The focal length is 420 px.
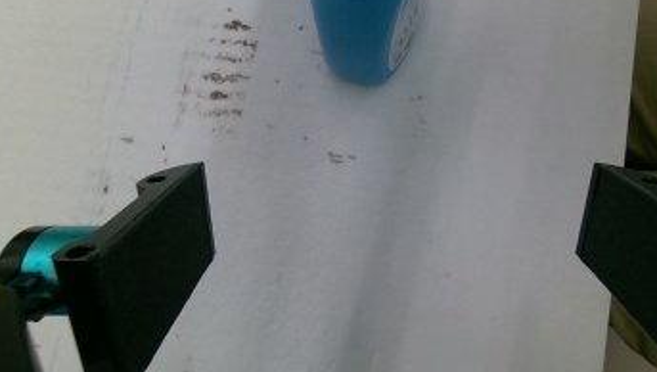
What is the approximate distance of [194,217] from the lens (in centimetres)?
9.4

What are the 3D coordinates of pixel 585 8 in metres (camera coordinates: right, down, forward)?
(0.153, -0.106, 0.233)

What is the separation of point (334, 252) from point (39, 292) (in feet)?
0.565

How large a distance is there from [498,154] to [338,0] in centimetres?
12.5

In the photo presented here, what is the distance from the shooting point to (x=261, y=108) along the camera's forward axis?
25.1 centimetres

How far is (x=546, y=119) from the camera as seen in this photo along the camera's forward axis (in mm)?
230

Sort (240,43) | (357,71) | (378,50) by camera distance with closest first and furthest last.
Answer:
(378,50), (357,71), (240,43)

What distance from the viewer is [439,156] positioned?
23.5 centimetres

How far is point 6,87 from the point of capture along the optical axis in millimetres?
271

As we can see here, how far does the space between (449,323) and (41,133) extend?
267mm

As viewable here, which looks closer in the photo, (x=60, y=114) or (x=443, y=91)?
(x=443, y=91)

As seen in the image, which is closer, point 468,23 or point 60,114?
point 468,23

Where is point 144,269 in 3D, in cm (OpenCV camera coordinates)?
(-3.2, 1.5, 7.6)

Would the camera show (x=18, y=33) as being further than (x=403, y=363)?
Yes

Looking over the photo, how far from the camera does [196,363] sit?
0.238m

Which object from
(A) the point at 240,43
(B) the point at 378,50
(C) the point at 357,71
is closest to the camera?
(B) the point at 378,50

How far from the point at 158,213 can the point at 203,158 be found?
0.580ft

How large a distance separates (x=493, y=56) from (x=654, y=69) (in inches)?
8.92

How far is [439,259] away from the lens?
0.230 metres

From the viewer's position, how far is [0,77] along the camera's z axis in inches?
10.70

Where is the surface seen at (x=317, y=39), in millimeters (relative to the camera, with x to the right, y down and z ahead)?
(-7, -89, 251)

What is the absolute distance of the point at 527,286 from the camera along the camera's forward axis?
22.3 cm

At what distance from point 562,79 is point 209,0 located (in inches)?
8.64
